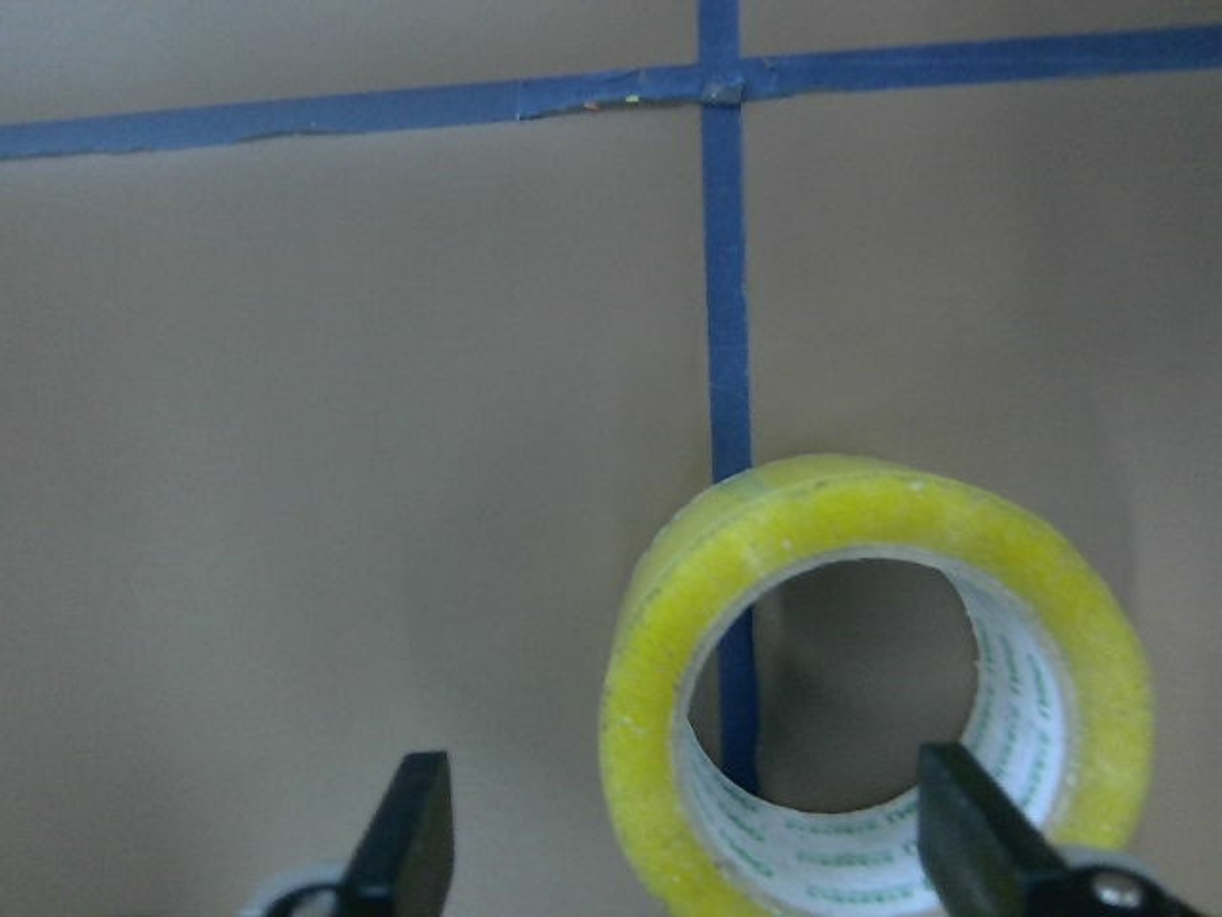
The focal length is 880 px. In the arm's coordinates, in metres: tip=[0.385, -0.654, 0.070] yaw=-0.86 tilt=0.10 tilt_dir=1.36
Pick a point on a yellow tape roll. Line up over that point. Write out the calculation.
Yellow tape roll: at (1058, 725)
Where the gripper would land: (681, 741)
Offset right in the image ≈ 0.077 m
Offset up in the image ≈ 0.004 m
Image right, in the arm's axes = (cos(yaw), sin(yaw)) = (cos(-0.86), sin(-0.86)) = (0.652, -0.758)
Image up, in the arm's axes = (-sin(yaw), cos(yaw)) = (0.758, 0.652)
Move = offset right · image right + offset up · image up = 0.077 · (0.652, -0.758) + 0.004 · (0.758, 0.652) = (0.053, -0.056) m
Goal = tip + move = (0.385, -0.654) + (0.053, -0.056) = (0.438, -0.710) m
Length of the move = √(0.053² + (-0.056)²) = 0.077 m
Already lined up (within 0.02 m)? 0.077 ≥ 0.02, so no
